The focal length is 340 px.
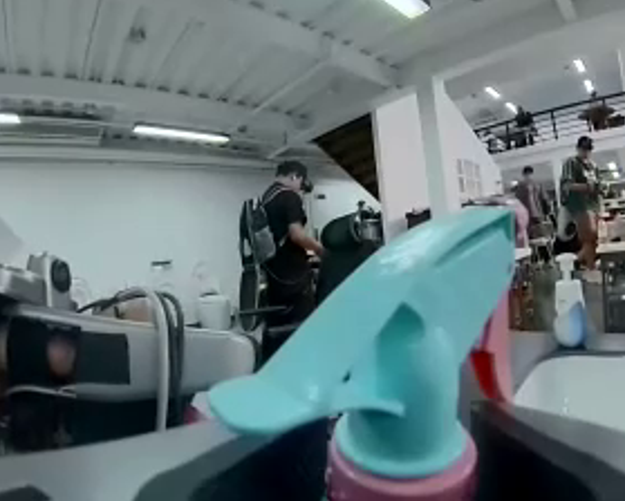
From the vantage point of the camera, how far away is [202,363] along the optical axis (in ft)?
0.483

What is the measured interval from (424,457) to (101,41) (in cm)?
360.3

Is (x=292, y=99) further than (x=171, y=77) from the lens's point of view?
Yes

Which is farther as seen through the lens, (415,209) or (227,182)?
(227,182)

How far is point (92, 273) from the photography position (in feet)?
14.199

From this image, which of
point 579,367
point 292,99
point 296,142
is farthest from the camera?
point 296,142

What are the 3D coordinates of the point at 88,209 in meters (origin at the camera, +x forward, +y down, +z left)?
(4.291, -0.511, 2.990)

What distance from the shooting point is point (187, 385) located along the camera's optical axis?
0.143 metres

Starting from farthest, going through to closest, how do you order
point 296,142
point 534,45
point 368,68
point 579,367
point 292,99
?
point 296,142, point 292,99, point 368,68, point 534,45, point 579,367

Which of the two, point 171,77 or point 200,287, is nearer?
point 171,77

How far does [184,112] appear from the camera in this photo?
3799 millimetres

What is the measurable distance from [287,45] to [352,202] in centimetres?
316.4

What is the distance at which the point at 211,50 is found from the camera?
290.2cm

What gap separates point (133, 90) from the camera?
341.1cm

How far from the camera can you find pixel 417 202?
13.399 feet

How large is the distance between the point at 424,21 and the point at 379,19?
1.314 feet

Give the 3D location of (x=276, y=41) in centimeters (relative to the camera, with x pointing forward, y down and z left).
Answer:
(251.4, -167.7, 35.1)

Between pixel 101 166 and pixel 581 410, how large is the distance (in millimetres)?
5308

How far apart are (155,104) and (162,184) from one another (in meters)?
1.402

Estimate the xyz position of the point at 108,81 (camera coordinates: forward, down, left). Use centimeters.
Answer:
(321.4, -170.3, 220.2)

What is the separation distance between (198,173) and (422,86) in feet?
11.143

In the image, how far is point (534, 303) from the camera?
8.108 feet

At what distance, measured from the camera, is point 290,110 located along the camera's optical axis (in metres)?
4.364
